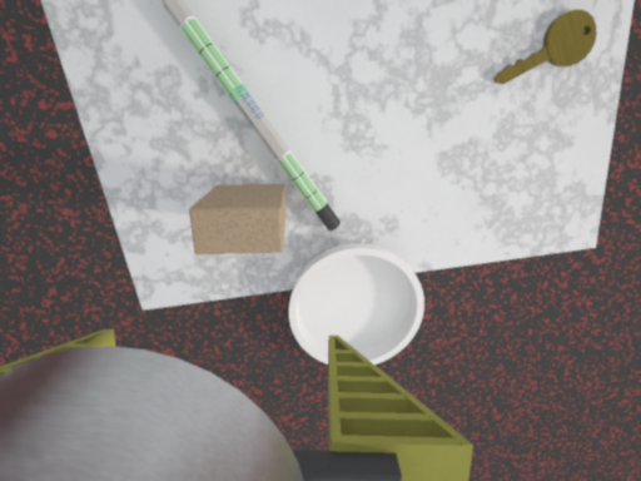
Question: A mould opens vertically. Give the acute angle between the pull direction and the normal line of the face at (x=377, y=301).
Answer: Roughly 0 deg

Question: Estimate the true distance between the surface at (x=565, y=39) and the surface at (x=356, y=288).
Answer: Roughly 6.3 inches

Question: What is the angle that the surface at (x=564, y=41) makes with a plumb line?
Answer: Roughly 90 deg

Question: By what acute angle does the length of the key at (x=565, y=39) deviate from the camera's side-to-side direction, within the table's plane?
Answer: Roughly 44 deg

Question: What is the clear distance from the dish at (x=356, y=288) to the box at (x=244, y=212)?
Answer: Roughly 1.0 inches

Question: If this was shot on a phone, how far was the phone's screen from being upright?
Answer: Roughly 71 deg

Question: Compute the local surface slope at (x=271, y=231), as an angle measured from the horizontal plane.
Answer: Roughly 0 deg

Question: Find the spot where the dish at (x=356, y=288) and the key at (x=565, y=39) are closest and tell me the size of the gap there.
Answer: Roughly 3.8 inches

